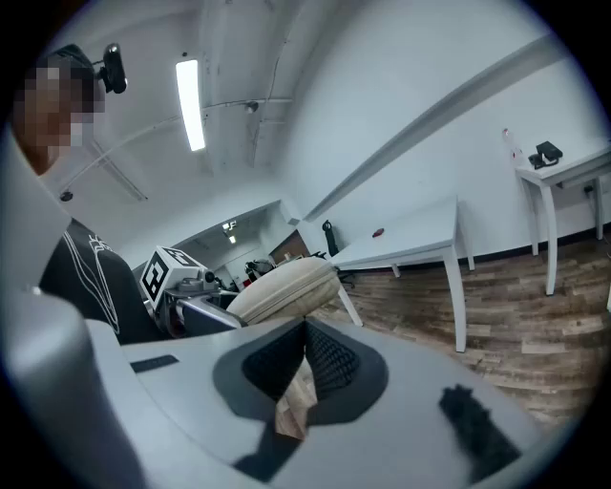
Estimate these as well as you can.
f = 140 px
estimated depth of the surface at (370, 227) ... 6.3 feet
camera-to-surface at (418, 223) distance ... 2.7 feet
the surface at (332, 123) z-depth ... 4.6 feet
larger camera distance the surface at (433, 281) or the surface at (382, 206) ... the surface at (382, 206)
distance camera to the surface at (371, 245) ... 3.2 feet
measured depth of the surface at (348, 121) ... 4.1 feet
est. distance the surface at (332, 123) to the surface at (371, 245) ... 5.0 feet
